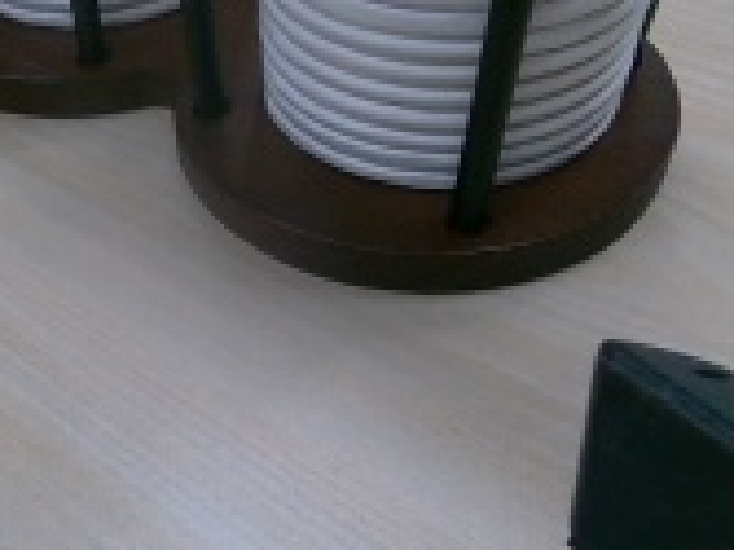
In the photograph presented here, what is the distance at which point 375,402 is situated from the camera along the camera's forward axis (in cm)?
17.5

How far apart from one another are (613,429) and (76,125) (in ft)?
0.559

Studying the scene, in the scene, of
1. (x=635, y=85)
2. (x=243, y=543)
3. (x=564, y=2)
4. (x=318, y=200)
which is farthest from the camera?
(x=635, y=85)

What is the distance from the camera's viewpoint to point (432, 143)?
189mm

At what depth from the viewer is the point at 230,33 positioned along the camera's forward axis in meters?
0.235

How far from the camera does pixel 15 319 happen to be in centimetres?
18.4

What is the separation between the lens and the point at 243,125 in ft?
0.690

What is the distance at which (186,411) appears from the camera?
170mm

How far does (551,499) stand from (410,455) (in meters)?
0.023

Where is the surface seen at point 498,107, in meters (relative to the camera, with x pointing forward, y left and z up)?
(0.171, -0.021, 0.028)

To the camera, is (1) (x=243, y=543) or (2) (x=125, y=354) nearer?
(1) (x=243, y=543)

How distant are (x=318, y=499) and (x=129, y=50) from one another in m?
0.126

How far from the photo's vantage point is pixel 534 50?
17.9cm

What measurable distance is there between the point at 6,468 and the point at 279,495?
0.048 m

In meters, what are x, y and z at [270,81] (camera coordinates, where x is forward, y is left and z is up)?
(0.206, 0.021, 0.041)

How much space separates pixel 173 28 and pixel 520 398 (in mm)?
126

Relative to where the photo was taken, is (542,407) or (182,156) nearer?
(542,407)

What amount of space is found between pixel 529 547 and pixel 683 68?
0.451 feet

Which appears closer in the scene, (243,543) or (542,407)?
(243,543)

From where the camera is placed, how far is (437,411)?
17.4 cm

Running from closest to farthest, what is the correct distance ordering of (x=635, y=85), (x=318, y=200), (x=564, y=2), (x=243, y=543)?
(x=243, y=543) → (x=564, y=2) → (x=318, y=200) → (x=635, y=85)

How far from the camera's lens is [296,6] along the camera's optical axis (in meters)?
0.184

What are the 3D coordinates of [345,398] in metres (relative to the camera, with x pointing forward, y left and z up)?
(0.175, 0.004, -0.022)
